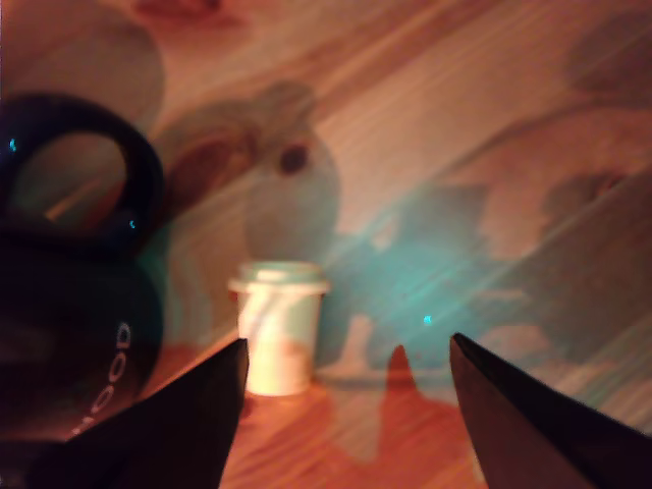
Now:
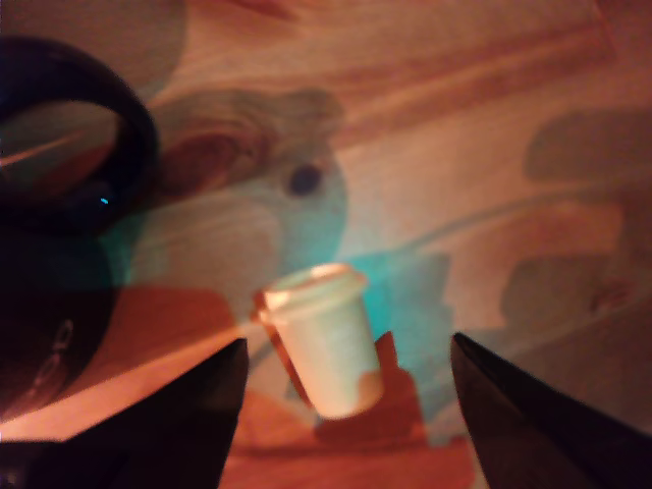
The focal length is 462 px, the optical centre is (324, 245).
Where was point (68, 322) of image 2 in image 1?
[124, 324]
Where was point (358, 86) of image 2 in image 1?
[318, 63]
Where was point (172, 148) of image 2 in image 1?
[176, 164]
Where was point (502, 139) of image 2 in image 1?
[463, 69]
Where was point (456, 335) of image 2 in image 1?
on the gripper
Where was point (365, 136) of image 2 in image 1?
[336, 105]
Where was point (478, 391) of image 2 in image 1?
on the gripper
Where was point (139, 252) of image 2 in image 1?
[170, 258]
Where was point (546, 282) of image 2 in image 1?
[540, 187]
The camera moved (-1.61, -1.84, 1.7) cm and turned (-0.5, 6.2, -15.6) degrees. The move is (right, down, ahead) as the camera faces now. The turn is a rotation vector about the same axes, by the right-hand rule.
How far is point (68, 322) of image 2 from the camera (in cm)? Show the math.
Same point in image 1: (124, 324)
Lens distortion: small
With the camera's turn undone = (124, 324) rotated by (0.5, -6.2, 15.6) degrees = (48, 257)
Shift in y = 257 - 322 = -65 px
Pixels from centre = 257 - 245 = 12 px
Depth = (focal length * move down - pixels from centre * move ahead) / shift = (462 * (-1.84) - 12 * 1.7) / (-65) = (-850.08 - 20.4) / (-65) = -870.48 / (-65) = 13.4 cm
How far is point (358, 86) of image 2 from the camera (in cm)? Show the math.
Same point in image 1: (318, 63)
Lens distortion: small
With the camera's turn undone = (318, 63) rotated by (0.5, -6.2, 15.6) degrees = (318, 56)
Shift in x = 318 - 358 = -40 px
Pixels from centre = 318 - 324 = -6 px
Depth = (focal length * move right - pixels from centre * move ahead) / shift = (462 * (-1.61) - (-6) * 1.7) / (-40) = (-743.82 - (-10.2)) / (-40) = -733.62 / (-40) = 18.3 cm
